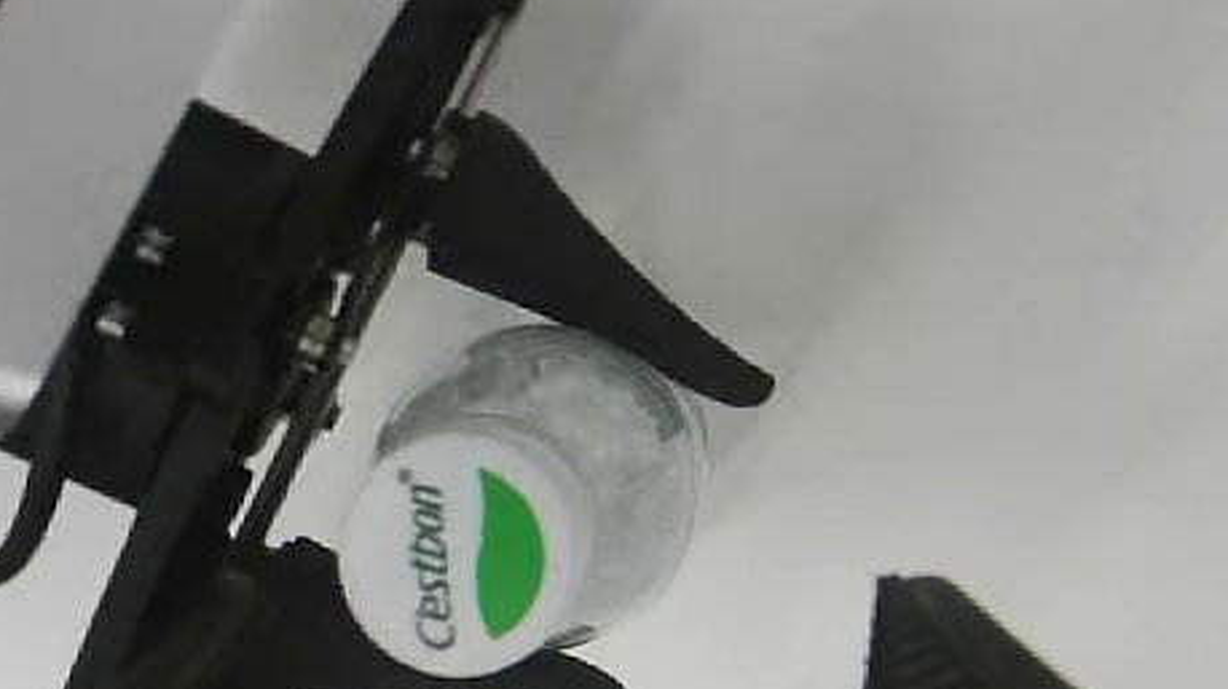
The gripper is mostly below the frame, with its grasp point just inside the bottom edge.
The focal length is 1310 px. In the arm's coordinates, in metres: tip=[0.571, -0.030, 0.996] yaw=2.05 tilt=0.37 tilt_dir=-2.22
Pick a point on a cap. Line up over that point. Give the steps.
Cap: at (473, 556)
Spot straight below the gripper: (672, 484)
Error right in the picture ≈ -0.020 m
Error up in the picture ≈ 0.001 m
Picture right, in the arm's axes = (cos(yaw), sin(yaw)) = (cos(2.05), sin(2.05)) = (-0.461, 0.887)
Picture up, in the arm's axes = (-sin(yaw), cos(yaw)) = (-0.887, -0.461)
Move = error right × picture right + error up × picture up = -0.020 × (-0.461, 0.887) + 0.001 × (-0.887, -0.461) = (0.008, -0.018) m
Target = tip + move = (0.571, -0.030) + (0.008, -0.018) = (0.579, -0.048) m
Length of the move = √(0.008² + (-0.018)²) = 0.01970 m
Lined up before the move (within 0.02 m)? 0.01970 < 0.02, so yes
